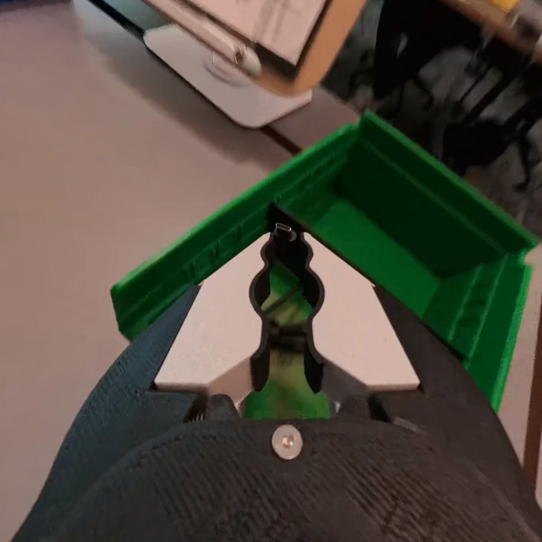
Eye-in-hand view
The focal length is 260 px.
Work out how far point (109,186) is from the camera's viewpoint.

approximately 27.7 centimetres

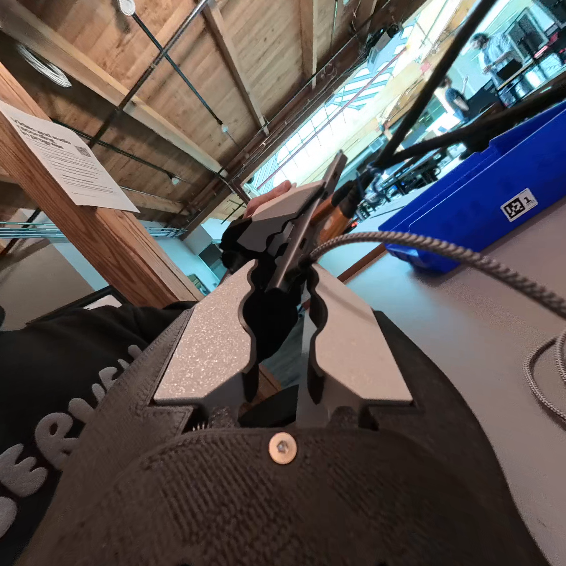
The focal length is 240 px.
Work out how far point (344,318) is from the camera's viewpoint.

approximately 8.9 centimetres

